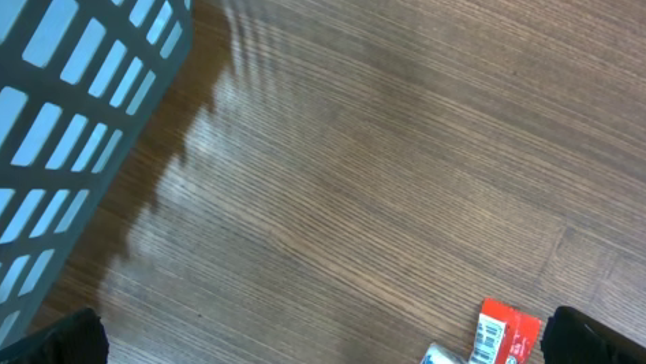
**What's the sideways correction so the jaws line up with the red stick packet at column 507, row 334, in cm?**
11.0 centimeters right.

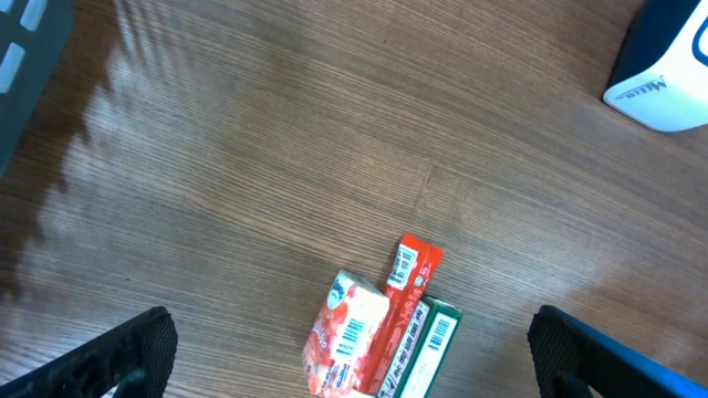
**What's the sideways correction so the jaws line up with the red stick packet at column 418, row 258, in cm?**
5.0 centimeters right.

